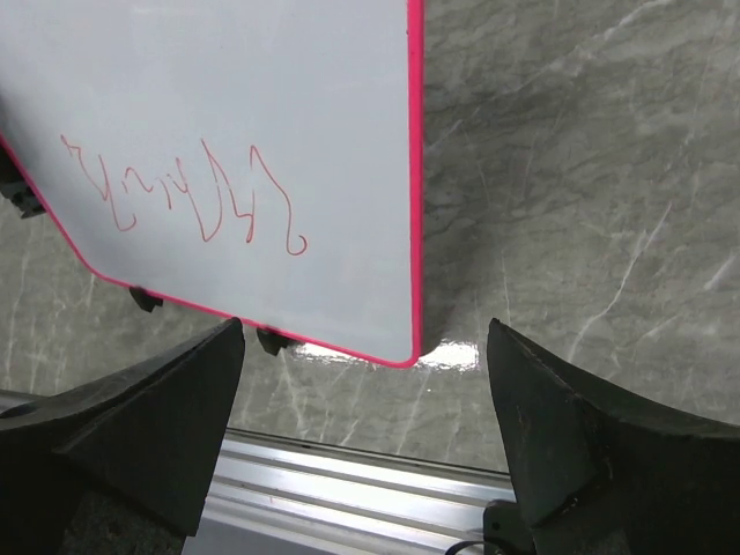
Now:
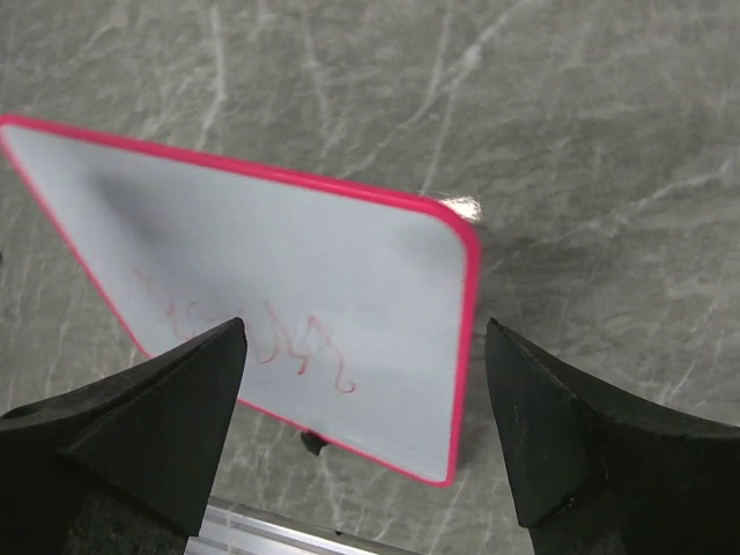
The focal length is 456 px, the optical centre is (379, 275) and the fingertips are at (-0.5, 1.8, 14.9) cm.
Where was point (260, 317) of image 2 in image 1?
[199, 168]
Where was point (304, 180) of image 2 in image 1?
out of view
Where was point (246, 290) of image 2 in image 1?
[181, 132]
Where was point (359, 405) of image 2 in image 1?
[313, 271]
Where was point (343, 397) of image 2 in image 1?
[296, 262]
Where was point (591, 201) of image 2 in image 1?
[553, 40]
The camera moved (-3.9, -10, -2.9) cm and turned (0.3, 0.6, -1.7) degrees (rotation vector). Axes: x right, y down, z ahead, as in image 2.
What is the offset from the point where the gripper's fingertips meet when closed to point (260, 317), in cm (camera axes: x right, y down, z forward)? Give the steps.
Same point in image 1: (199, 168)
Lens distortion: small
With the camera's turn undone = (199, 168) rotated by (-0.3, -0.6, 1.7) degrees = (197, 165)
Disparity in y = 165 - 317 = -152 px
Pixels from centre = 165 - 275 = -110 px
Depth = (focal length * move down - pixels from centre * move ahead) / disparity = (456 * (-10) - (-110) * (-2.9)) / (-152) = (-4560 - 319) / (-152) = -4879 / (-152) = 32.1 cm
Right of the camera = (x - centre x) * depth / focal length = (260 - 379) * 32.1 / 456 = -8.4 cm
Down from the camera = (y - centre y) * depth / focal length = (317 - 275) * 32.1 / 456 = 3.0 cm
From the fingertips = (right, down, depth) - fingertips = (-8.4, 3.0, 32.1) - (-0.5, 1.8, 14.9) = (-7.9, 1.2, 17.2) cm
Between the fingers? no
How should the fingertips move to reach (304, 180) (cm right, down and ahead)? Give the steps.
Same point in image 1: out of view, so can't triangulate
Estimated depth ≈ 21.6 cm
Right of the camera = (x - centre x) * depth / focal length = (304 - 379) * 21.6 / 456 = -3.6 cm
Down from the camera = (y - centre y) * depth / focal length = (180 - 275) * 21.6 / 456 = -4.5 cm
From the fingertips = (right, down, depth) - fingertips = (-3.6, -4.5, 21.6) - (-0.5, 1.8, 14.9) = (-3.1, -6.3, 6.7) cm
Between the fingers? no
